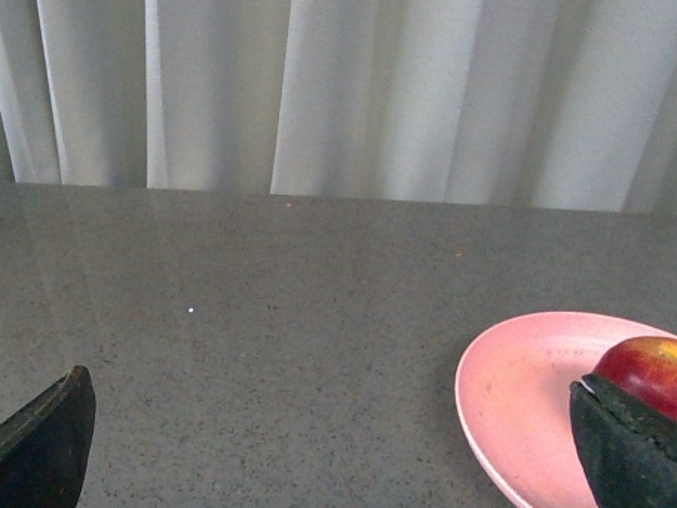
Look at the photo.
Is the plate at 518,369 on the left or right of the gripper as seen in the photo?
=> Right, I think.
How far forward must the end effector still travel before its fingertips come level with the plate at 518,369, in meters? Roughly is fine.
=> It's 0.28 meters.
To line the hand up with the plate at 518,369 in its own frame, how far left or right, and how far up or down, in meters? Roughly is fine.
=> Go 0.18 meters to the right and 0.23 meters down.
